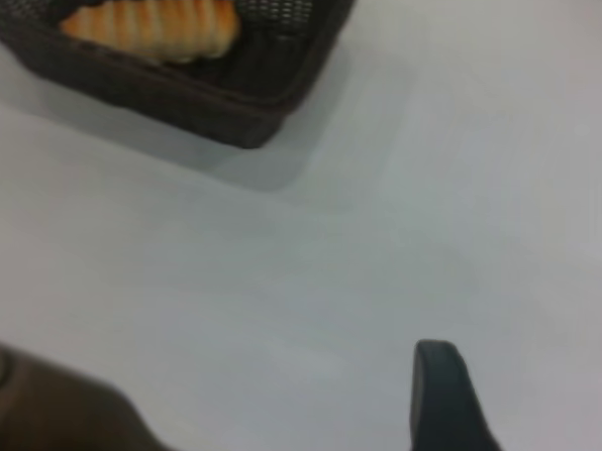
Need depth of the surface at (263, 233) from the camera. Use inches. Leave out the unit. 20
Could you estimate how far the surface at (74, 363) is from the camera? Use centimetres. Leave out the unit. 43
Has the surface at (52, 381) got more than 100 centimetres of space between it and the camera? No.
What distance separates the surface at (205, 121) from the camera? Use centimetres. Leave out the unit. 50
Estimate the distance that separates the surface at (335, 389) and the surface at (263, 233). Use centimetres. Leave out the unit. 14
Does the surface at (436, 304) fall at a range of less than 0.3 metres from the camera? No.
